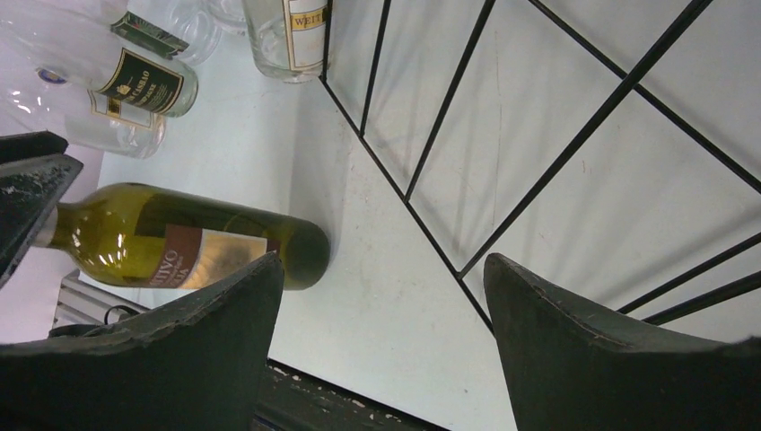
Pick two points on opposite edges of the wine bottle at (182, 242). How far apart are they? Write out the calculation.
Physical span ≈ 6.7 cm
Opposite edges: (178, 287), (187, 195)
Apparent span = √((187 − 178)² + (287 − 195)²) = 92 px
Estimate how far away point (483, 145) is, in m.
0.342
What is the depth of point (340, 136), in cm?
41.9
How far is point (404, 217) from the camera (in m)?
0.370
